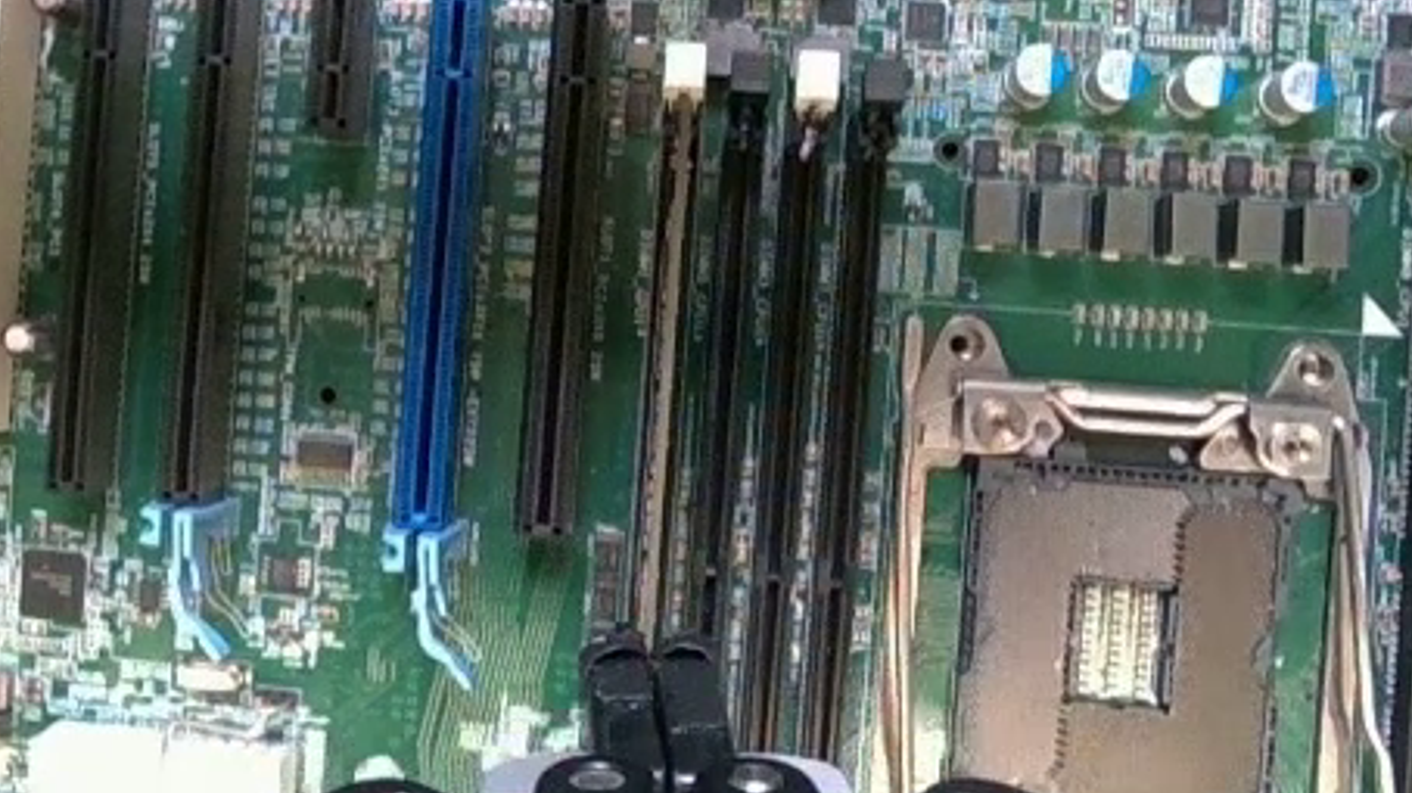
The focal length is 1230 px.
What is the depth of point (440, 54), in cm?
20.3
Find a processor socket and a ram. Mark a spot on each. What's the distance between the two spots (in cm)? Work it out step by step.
Processor socket: pixel (1130, 632), depth ≈ 19.9 cm
Ram: pixel (664, 359), depth ≈ 20.4 cm
Difference across the image ≈ 8.8 cm
Depth difference = 20.4 − 19.9 = 0.5 cm
Total distance = √(difference across the image² + depth difference²) = √(8.8² + 0.5²) = 8.8 cm
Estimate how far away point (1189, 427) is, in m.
0.20
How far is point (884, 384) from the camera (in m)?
0.20
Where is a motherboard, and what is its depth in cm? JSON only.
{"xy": [309, 359], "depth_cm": 21.3}
